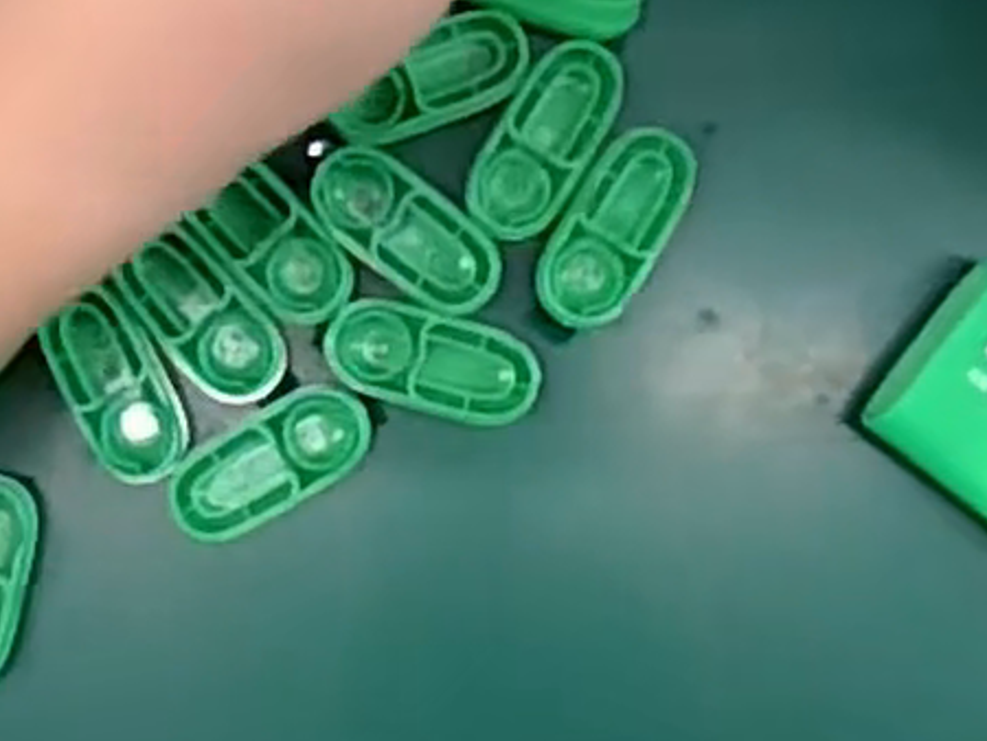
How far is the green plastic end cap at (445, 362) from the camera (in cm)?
25.9
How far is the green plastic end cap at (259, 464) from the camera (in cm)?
26.2
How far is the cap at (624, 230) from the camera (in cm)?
26.0
